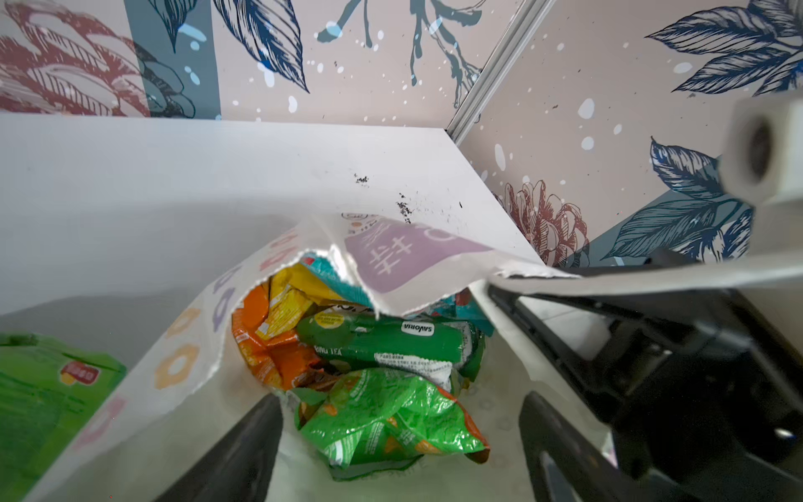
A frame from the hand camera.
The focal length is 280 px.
shift to point the fingers at the crinkled bright green packet	0.2 inches left / 3.7 inches down
remaining stroke from the gripper tips to the crinkled bright green packet	2.3 inches
